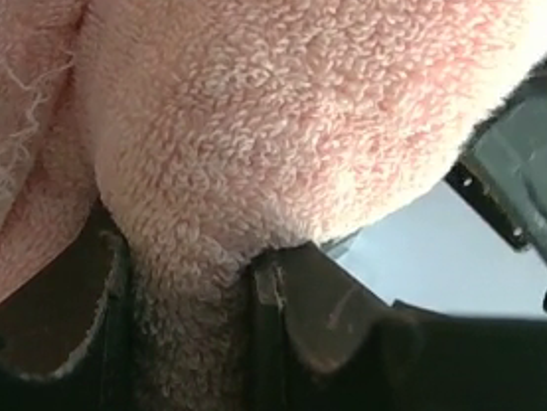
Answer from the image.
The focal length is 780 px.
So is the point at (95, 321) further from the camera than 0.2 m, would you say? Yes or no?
no
